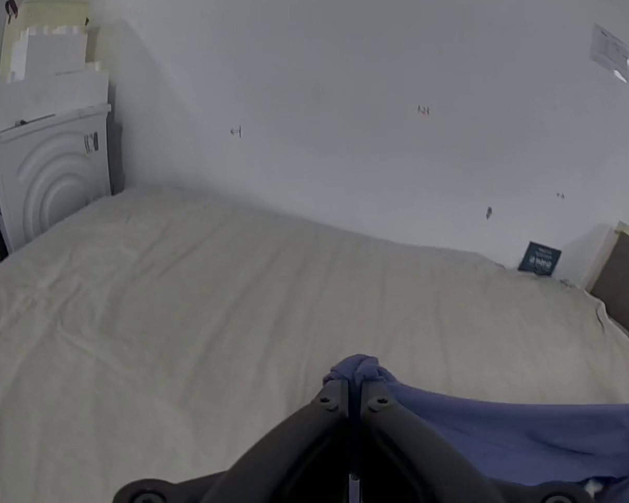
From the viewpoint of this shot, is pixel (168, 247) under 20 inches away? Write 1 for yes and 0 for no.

0

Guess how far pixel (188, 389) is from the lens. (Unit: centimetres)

41.8 centimetres

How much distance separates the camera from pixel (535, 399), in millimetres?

437 millimetres

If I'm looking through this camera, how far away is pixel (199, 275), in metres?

0.676 metres

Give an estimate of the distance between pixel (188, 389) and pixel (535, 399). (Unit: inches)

25.9 inches

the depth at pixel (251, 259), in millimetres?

771 millimetres

